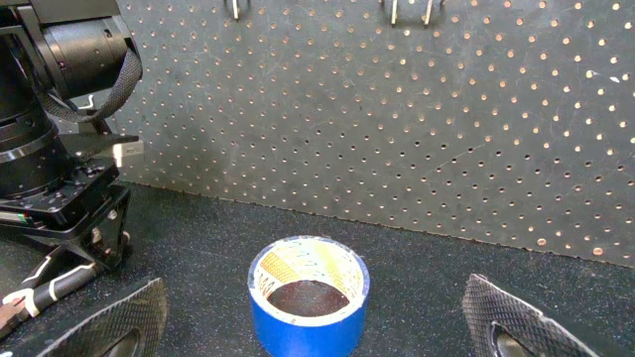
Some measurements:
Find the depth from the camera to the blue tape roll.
Approximately 0.271 meters
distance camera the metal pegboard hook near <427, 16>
Approximately 0.283 meters
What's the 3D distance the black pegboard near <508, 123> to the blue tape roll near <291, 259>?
Approximately 0.235 meters
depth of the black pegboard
Approximately 0.301 meters
